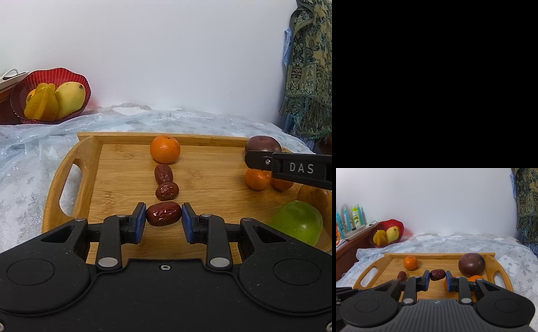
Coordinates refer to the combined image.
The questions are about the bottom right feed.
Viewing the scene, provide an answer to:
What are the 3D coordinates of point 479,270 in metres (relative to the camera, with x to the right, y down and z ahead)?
(0.093, 0.046, 0.203)

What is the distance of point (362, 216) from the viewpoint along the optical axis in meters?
0.65

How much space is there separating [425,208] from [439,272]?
51.1cm

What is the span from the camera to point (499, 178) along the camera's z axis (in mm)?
373

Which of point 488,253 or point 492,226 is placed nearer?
point 488,253

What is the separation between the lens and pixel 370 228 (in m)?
0.52

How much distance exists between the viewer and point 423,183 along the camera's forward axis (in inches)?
18.90

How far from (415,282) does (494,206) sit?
0.59 metres

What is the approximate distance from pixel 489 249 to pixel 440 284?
0.24 metres

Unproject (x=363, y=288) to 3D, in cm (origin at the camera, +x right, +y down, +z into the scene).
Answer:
(-20.1, 10.5, 20.0)

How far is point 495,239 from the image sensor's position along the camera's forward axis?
1.425 ft

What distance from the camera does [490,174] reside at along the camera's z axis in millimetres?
379

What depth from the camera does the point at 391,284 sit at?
8.3 cm

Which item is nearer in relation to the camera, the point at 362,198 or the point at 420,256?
the point at 420,256

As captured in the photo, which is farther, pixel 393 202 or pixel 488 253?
pixel 393 202

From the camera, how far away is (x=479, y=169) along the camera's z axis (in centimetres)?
37.9

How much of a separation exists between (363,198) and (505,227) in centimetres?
108.3
